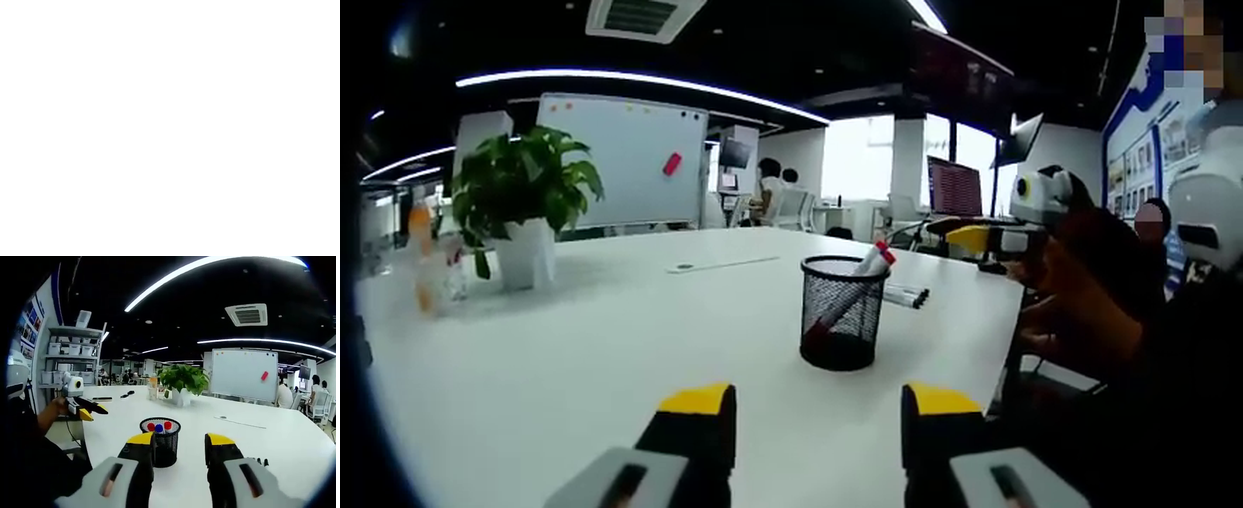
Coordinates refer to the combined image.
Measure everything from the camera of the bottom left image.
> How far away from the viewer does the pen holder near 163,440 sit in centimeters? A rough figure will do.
19 centimetres
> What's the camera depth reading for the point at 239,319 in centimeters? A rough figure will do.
203 centimetres
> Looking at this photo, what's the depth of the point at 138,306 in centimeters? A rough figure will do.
227 centimetres
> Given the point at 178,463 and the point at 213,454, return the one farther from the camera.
The point at 178,463
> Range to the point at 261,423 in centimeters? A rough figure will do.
43 centimetres
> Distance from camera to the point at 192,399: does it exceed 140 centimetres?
Nope
